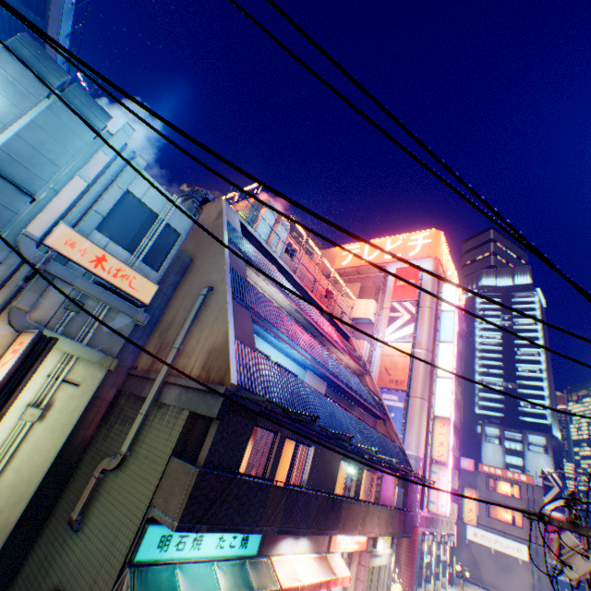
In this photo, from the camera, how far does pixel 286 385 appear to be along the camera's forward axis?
416 inches

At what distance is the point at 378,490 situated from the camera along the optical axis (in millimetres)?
17906

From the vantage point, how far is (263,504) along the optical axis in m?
8.37

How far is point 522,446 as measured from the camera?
59875mm

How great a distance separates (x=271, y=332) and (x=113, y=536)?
738cm

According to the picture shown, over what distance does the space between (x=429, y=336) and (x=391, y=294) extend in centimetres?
580

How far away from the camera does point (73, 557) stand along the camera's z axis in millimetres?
7434

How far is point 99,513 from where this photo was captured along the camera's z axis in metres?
7.77

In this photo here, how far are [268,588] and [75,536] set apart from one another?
5.60 meters

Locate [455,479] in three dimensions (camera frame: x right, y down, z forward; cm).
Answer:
(1730, 1989, 3191)

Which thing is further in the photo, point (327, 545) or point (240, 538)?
point (327, 545)

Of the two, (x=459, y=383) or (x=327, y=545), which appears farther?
(x=459, y=383)

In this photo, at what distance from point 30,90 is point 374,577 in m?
26.1

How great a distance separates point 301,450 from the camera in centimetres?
1262

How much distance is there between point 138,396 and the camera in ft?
32.0

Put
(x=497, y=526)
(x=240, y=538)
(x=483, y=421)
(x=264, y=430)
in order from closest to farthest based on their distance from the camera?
(x=240, y=538) → (x=264, y=430) → (x=497, y=526) → (x=483, y=421)

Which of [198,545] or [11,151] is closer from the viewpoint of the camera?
[11,151]

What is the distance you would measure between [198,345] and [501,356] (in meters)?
81.2

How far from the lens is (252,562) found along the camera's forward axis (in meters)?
9.13

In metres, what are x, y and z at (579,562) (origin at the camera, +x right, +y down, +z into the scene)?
(3.71, 3.50, 3.86)

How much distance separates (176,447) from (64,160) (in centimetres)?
768

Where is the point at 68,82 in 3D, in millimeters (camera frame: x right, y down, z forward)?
(-5982, -5616, 7797)

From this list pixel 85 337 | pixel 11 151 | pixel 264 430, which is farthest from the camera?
pixel 264 430
